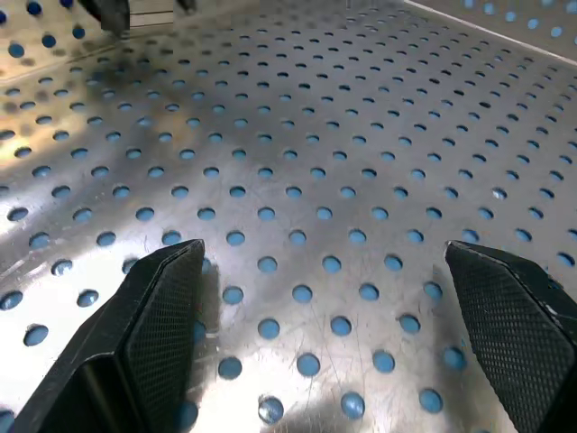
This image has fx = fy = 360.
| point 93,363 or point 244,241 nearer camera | point 93,363 |
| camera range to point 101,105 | 16.0 centimetres |
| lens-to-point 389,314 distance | 10.8 centimetres |
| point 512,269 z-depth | 7.6 centimetres |
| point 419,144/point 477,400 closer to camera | point 477,400 |
